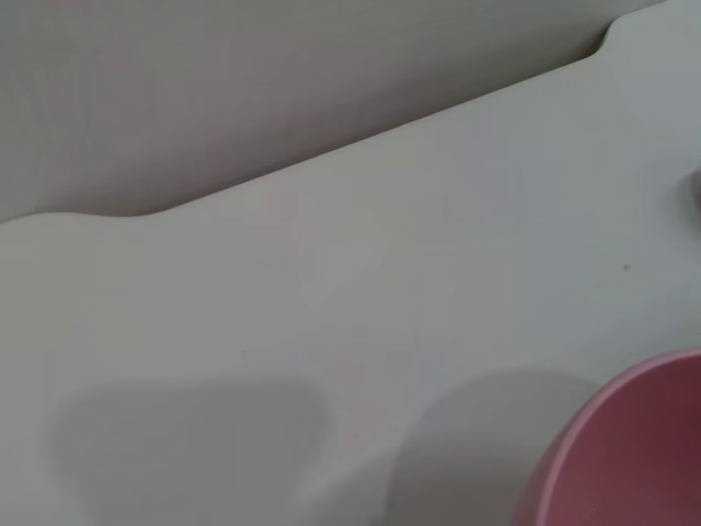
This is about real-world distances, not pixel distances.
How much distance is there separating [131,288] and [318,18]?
15.2cm

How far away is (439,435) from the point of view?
0.913ft

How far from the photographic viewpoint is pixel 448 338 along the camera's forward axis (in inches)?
12.02

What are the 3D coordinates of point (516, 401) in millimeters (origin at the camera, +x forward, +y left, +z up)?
(291, -75, -59)

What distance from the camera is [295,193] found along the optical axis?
1.127 feet

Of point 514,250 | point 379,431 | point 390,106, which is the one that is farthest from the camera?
point 390,106

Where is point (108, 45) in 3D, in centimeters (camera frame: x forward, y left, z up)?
(26.8, 9.3, 8.8)

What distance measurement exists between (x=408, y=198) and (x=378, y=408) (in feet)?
0.392

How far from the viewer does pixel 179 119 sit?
1.043ft

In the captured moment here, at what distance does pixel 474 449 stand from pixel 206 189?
0.645 feet

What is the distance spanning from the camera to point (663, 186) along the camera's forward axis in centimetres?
37.9

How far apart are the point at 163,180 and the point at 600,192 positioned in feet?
0.771

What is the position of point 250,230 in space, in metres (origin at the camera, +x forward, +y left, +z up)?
(0.326, 0.045, 0.017)

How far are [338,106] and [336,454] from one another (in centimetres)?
19.6

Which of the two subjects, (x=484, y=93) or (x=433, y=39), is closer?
(x=433, y=39)

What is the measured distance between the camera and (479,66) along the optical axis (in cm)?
41.9

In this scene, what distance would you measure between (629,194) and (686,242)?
39 mm

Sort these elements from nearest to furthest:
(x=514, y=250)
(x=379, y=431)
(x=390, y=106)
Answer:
(x=379, y=431) → (x=514, y=250) → (x=390, y=106)

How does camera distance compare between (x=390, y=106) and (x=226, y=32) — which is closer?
(x=226, y=32)

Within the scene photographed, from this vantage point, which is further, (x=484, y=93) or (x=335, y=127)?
(x=484, y=93)

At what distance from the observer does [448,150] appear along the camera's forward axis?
0.375 m

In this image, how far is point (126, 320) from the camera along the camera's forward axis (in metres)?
0.291

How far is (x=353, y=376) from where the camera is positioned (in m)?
0.289
